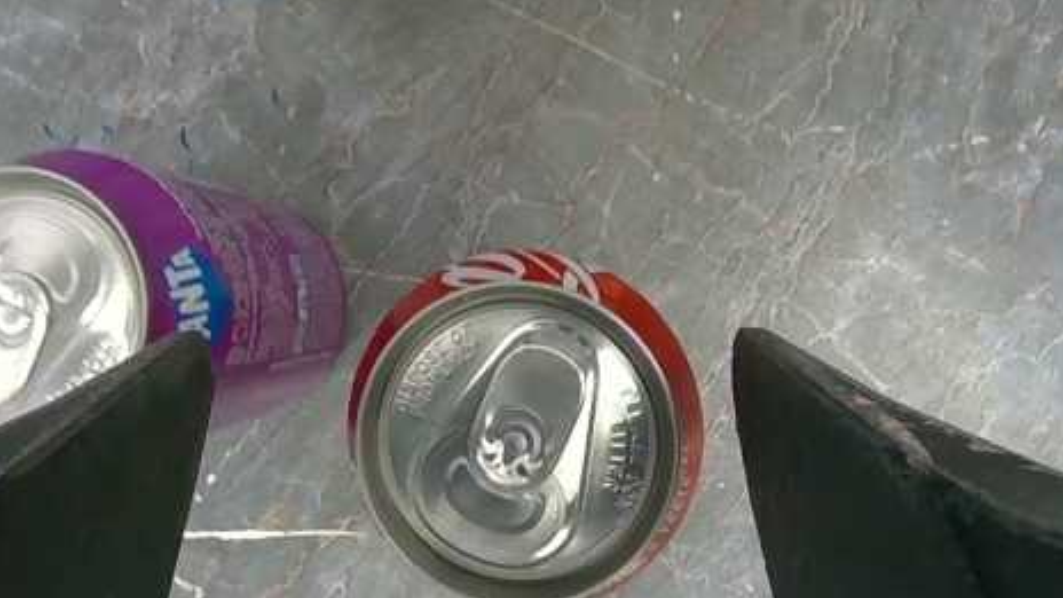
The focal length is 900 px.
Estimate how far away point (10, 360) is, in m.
0.160
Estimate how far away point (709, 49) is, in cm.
26.1
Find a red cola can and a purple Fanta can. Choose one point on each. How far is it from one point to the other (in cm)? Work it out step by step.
Red cola can: pixel (525, 397), depth ≈ 14.8 cm
Purple Fanta can: pixel (37, 271), depth ≈ 16.1 cm
Gap across the image ≈ 9.0 cm
Depth gap = 16.1 - 14.8 = 1.3 cm
Distance = √(gap across the image² + depth gap²) = √(9.0² + 1.3²) = 9.1 cm
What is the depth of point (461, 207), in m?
0.267
